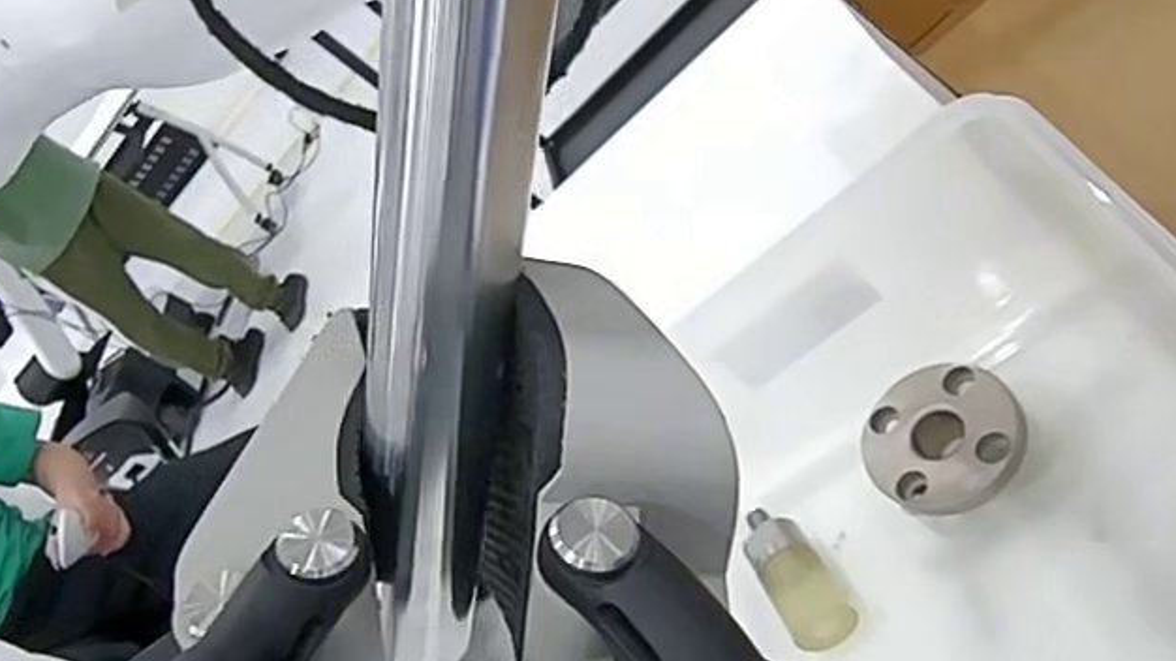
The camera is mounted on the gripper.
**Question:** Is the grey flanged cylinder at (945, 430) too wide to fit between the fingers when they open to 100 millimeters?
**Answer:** No.

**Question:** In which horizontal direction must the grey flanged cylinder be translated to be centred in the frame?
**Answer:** Left.

